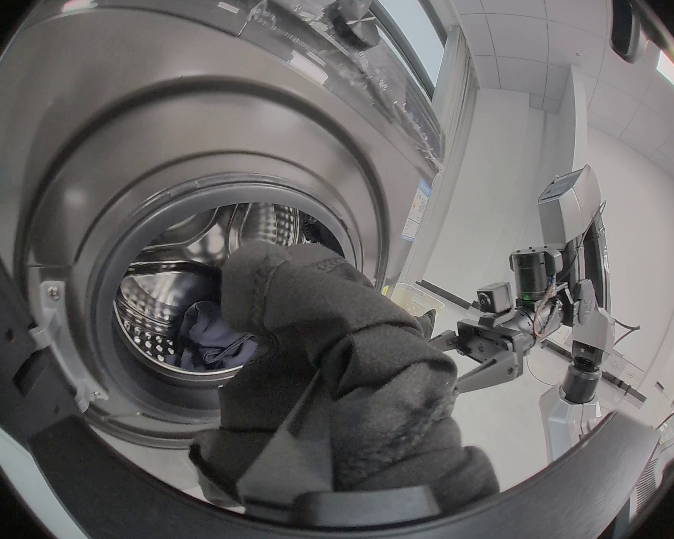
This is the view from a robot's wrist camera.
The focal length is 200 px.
**Question:** Report the depth value at the surface at (x=496, y=159). Roughly is fine.
**Answer:** 1.6 meters

**Question:** Give me the depth of the surface at (x=495, y=145). Roughly is fine.
**Answer:** 1.6 meters

**Question:** Could you check which is nearer to the camera, the surface at (x=506, y=218) or the surface at (x=496, y=345)?
**Answer:** the surface at (x=496, y=345)

**Question:** From the camera's viewpoint, is the surface at (x=295, y=148) closer in than the surface at (x=485, y=142)?
**Answer:** yes

**Question:** Would the surface at (x=347, y=247) be more than 0.1 meters from the camera in this shot?
**Answer:** yes

